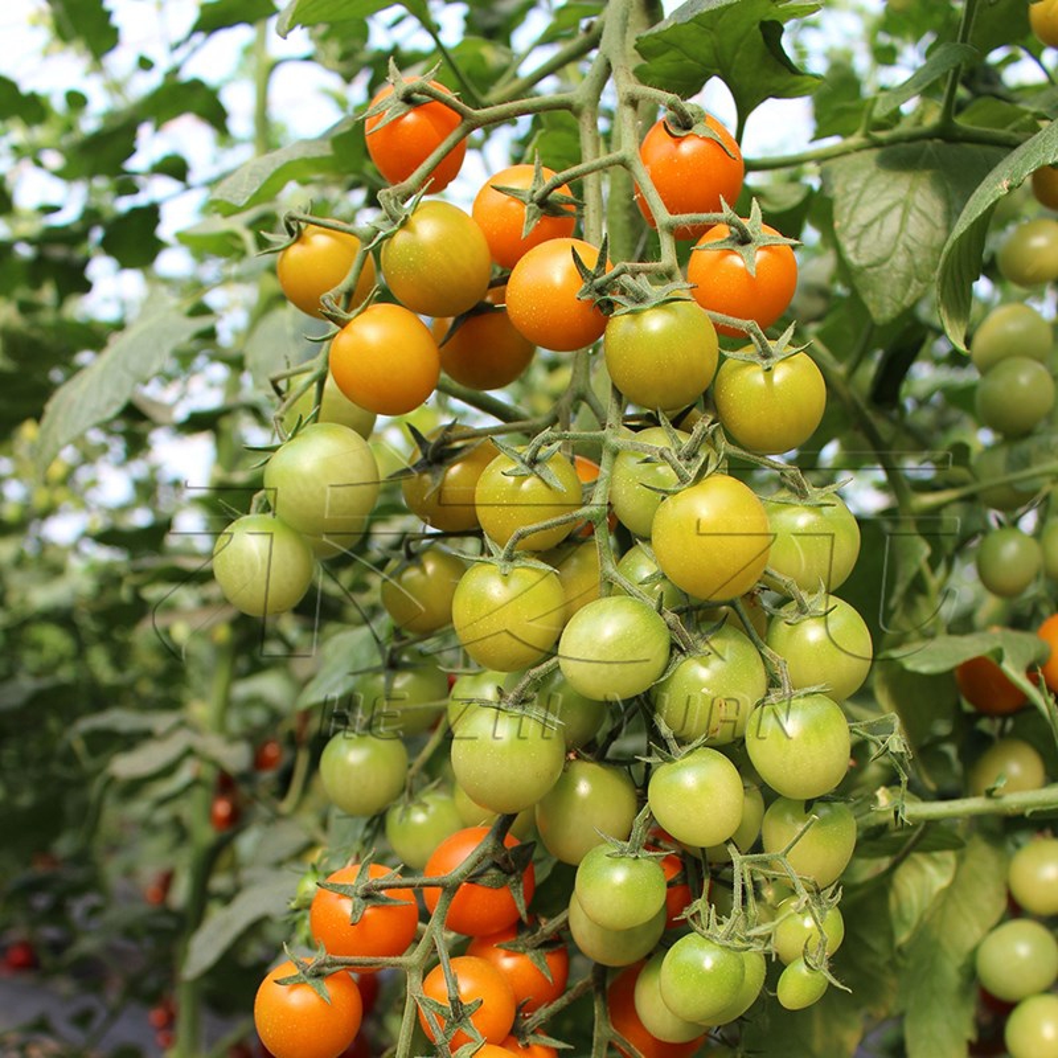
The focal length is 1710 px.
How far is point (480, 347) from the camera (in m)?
0.41
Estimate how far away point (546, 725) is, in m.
0.36
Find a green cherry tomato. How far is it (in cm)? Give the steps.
Location: (324, 486)
Edge pixels: (312, 423), (336, 553)
Span in pixels = sqrt((336 - 312)^2 + (553 - 423)^2) = 132 px
Real span: about 3.0 cm
Depth = focal length * real span / span in pixels = 1710 * 3.0 / 132 = 38.9 cm
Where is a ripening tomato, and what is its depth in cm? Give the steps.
Location: (691, 172)
Edge pixels: (672, 233), (712, 115)
Span in pixels = sqrt((712 - 672)^2 + (233 - 115)^2) = 125 px
Real span: about 2.8 cm
Depth = focal length * real span / span in pixels = 1710 * 2.8 / 125 = 38.3 cm
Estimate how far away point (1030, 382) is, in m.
0.51
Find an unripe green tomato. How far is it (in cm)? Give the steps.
Location: (713, 689)
Edge pixels: (673, 733), (753, 644)
Span in pixels = sqrt((753 - 673)^2 + (733 - 644)^2) = 120 px
Real span: about 2.4 cm
Depth = focal length * real span / span in pixels = 1710 * 2.4 / 120 = 34.2 cm
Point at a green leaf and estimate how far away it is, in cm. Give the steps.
Location: (899, 216)
Edge pixels: (861, 296), (938, 140)
Span in pixels = sqrt((938 - 861)^2 + (296 - 140)^2) = 174 px
Real span: about 4.6 cm
Depth = focal length * real span / span in pixels = 1710 * 4.6 / 174 = 45.2 cm
